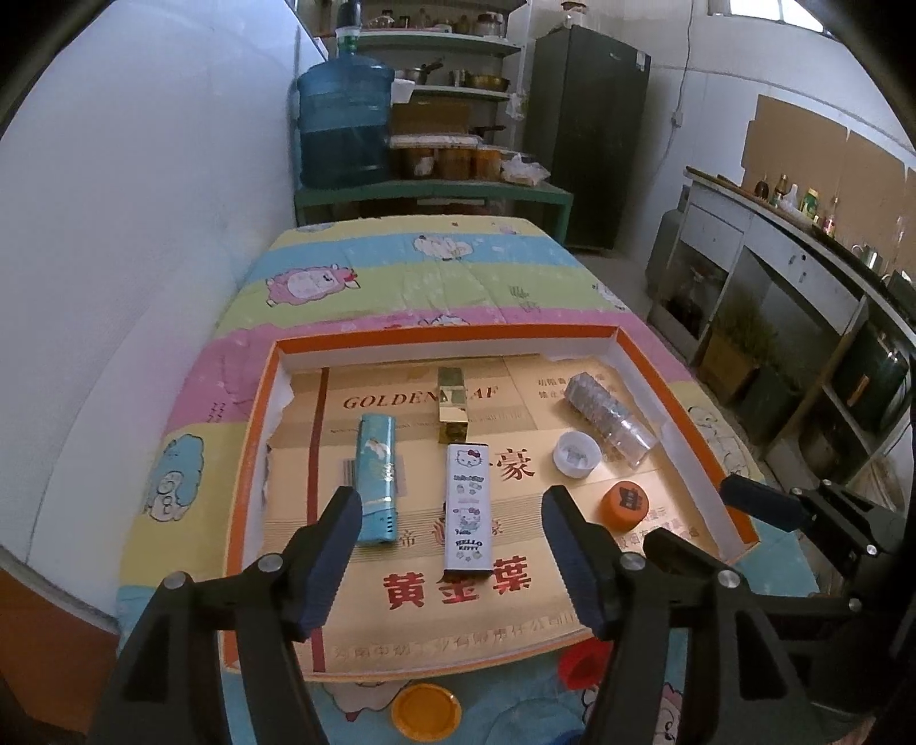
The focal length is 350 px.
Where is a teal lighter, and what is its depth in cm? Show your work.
Position in the image: (376, 479)
Opposite edges: (353, 479), (395, 478)
Span in pixels = sqrt((395 - 353)**2 + (479 - 478)**2) = 42 px
Real span ~ 2.3 cm
Distance = focal length * real span / span in pixels = 350 * 2.3 / 42 = 19.2 cm
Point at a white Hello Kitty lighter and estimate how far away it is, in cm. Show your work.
Position in the image: (468, 509)
Opposite edges: (445, 509), (491, 509)
Span in pixels = 491 - 445 = 46 px
Real span ~ 2.5 cm
Distance = focal length * real span / span in pixels = 350 * 2.5 / 46 = 19.0 cm
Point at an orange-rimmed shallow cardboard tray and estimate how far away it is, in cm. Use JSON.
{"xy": [702, 478], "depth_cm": 20.1}
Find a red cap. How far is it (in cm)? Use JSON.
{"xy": [584, 665], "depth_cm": 12.3}
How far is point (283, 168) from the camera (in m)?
0.61
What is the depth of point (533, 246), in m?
0.52
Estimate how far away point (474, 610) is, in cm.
15.4
